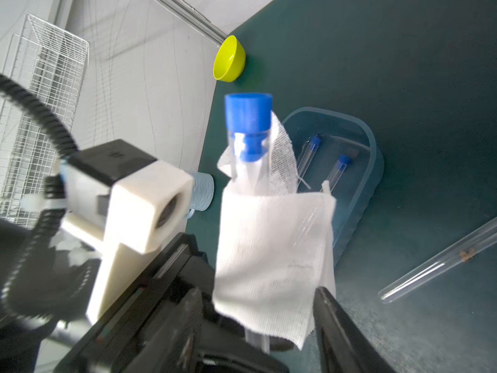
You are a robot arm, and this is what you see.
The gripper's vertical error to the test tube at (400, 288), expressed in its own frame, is 0.12m down.
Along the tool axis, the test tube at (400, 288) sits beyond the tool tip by 0.10m.
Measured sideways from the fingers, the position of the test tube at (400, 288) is 0.17m to the right.
